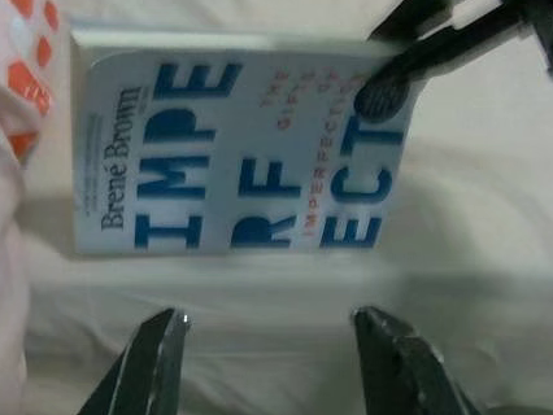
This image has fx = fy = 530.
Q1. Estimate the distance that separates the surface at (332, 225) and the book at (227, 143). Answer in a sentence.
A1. It comes to 93 millimeters.

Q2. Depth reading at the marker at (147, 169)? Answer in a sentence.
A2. No marker in view, so I can't say.

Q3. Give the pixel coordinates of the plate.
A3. There isn't a plate in this view.

